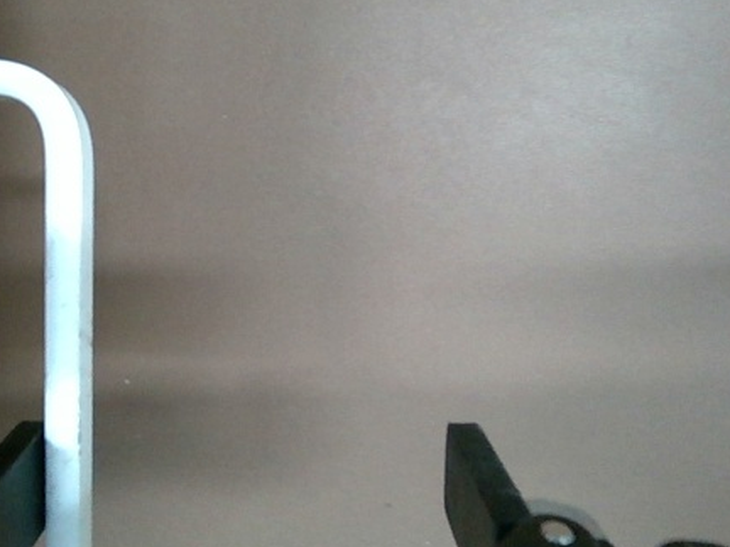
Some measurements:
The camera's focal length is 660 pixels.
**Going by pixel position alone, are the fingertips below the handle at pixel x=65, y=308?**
yes

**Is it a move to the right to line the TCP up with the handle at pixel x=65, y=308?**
no

